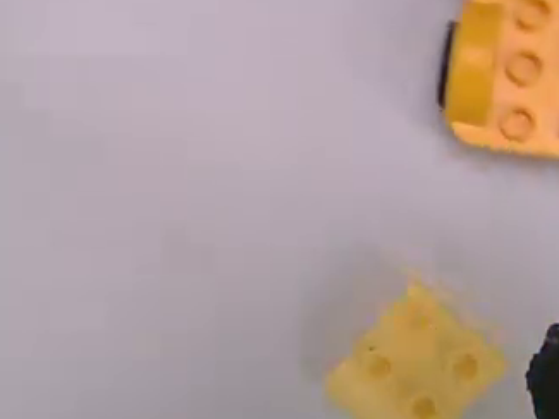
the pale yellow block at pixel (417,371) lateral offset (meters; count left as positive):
-0.059
